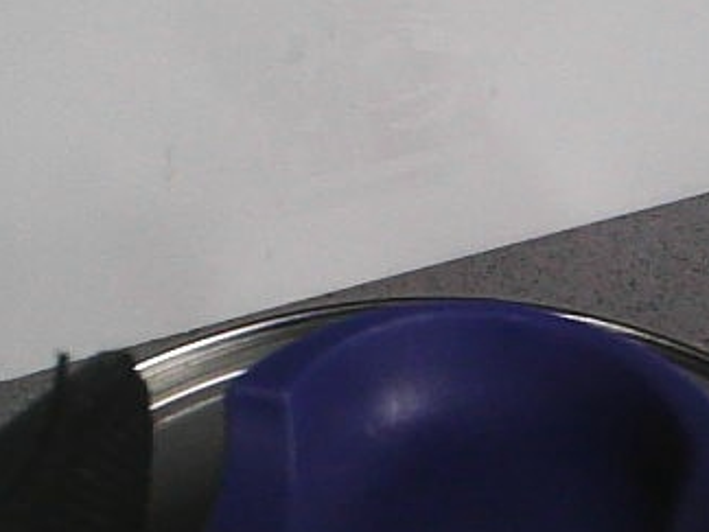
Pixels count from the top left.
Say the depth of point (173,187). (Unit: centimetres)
38.3 centimetres
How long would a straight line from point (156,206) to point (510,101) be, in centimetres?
13.8 centimetres
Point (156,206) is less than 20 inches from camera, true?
yep
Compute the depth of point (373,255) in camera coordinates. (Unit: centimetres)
43.1 centimetres
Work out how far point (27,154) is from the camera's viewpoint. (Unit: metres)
0.358 metres
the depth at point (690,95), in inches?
17.5 inches
